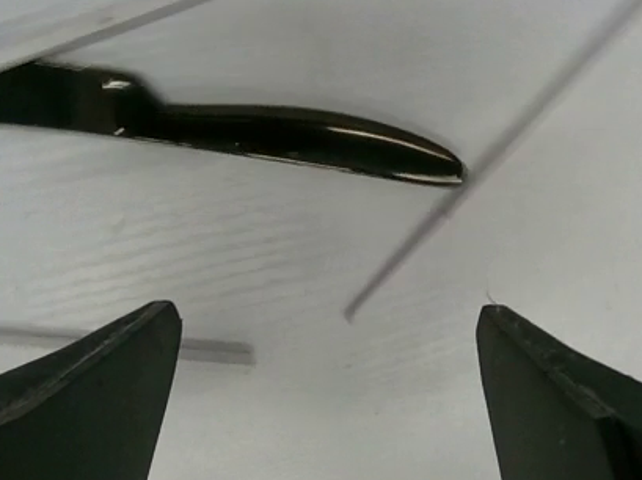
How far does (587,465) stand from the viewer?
0.260 feet

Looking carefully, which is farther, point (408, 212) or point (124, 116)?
point (408, 212)

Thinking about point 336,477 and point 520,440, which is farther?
point 336,477

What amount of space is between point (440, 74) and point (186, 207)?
0.087 m

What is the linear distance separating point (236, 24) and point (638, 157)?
145mm

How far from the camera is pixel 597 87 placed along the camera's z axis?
0.197 metres

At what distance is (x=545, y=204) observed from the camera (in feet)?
0.698

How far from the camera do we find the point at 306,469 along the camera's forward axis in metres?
0.243

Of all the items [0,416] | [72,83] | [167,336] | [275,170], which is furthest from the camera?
[275,170]

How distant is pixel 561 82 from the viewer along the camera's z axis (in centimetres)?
19.4

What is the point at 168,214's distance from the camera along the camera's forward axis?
189 mm

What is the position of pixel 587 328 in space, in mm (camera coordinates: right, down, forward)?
(107, 36, 241)

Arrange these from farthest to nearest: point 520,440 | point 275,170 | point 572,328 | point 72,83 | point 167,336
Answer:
point 572,328 → point 275,170 → point 72,83 → point 167,336 → point 520,440

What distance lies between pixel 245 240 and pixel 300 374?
0.058 meters

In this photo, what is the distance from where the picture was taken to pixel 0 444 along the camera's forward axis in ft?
0.253

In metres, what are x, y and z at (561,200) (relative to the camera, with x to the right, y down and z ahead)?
(0.085, -0.014, 0.213)

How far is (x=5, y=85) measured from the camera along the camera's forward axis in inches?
6.45

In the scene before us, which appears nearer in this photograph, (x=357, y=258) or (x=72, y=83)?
(x=72, y=83)

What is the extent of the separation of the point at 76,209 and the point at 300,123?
0.071m

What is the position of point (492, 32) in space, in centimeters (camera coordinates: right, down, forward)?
(5.2, -6.3, 18.3)

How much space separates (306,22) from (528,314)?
13.6 centimetres

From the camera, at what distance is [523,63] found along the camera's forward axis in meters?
0.189
